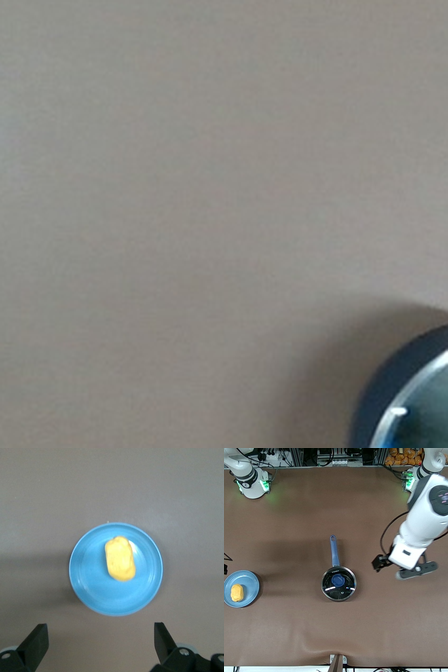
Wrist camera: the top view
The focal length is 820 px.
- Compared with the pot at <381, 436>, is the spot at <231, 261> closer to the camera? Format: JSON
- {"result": false}
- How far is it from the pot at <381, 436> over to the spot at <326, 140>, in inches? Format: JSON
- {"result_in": 7.2}
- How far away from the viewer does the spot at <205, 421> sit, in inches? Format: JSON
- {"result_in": 19.0}
